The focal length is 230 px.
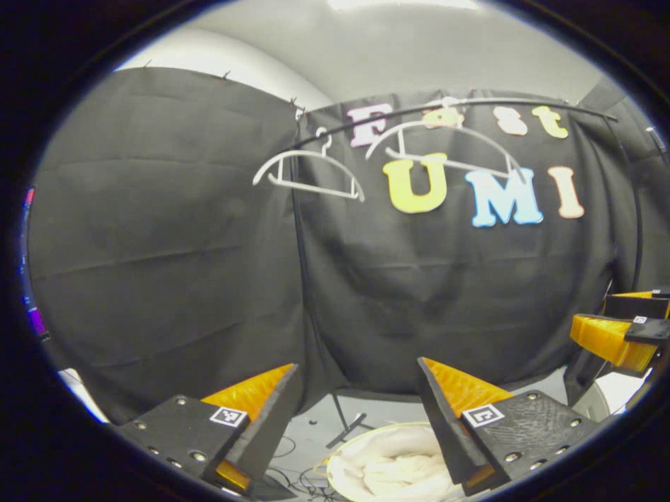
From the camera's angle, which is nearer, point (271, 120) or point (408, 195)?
point (408, 195)

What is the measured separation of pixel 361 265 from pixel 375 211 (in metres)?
0.30

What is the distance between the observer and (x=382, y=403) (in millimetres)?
947

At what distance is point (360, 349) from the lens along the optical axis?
104.0 cm

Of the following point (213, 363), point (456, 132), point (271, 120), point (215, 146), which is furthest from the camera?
point (271, 120)

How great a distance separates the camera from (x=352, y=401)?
1.01 metres

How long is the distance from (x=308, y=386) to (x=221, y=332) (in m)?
0.62

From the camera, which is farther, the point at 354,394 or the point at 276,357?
the point at 354,394

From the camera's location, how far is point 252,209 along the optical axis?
0.98 metres

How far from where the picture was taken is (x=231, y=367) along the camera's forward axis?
0.77 metres

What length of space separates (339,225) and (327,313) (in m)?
0.49

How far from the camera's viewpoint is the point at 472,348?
2.637ft

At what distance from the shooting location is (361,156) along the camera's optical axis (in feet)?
3.72

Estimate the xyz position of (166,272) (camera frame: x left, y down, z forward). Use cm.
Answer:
(58.4, 7.8, 62.0)

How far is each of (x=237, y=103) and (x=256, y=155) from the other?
425mm

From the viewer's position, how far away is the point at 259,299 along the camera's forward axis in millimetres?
933

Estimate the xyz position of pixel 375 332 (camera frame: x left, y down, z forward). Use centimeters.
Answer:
(-18.6, 44.2, 100.2)

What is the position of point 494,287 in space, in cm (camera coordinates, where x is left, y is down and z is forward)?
(-67.3, 17.4, 77.7)

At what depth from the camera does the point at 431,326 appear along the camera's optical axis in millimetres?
899

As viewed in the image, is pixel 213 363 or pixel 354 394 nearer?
pixel 213 363

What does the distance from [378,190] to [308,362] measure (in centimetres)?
106.2

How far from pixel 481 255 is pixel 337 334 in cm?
81.0

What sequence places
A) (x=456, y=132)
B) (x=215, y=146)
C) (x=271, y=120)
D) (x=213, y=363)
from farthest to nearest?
(x=271, y=120) → (x=456, y=132) → (x=215, y=146) → (x=213, y=363)
